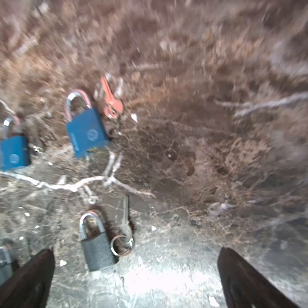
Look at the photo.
gap fingertips the loose key located at (111, 98) = 133 mm
tool tip to the silver key located at (125, 213) = 68 mm
sideways offset of the dark padlock located at (98, 247) from fingertips = Left by 33 mm
lens-to-dark padlock located at (98, 247) distance = 159 mm
